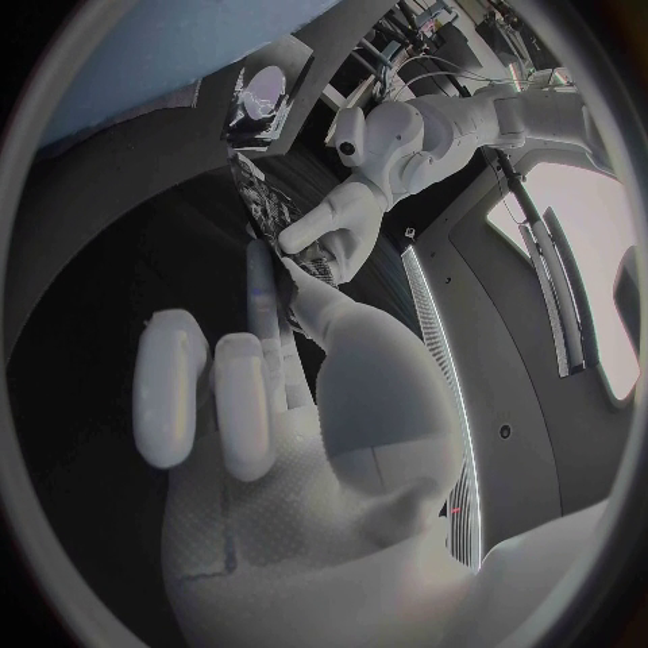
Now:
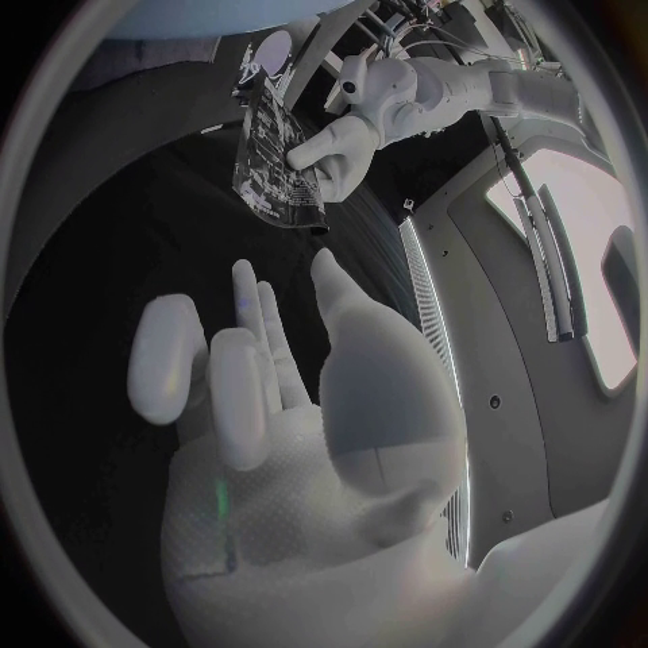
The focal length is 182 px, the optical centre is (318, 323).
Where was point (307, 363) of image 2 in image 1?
hidden
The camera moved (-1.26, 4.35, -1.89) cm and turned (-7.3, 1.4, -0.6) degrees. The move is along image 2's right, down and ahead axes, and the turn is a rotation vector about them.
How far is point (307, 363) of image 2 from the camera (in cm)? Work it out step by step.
Same point in image 1: hidden, so can't triangulate
Estimated depth ≈ 60.9 cm
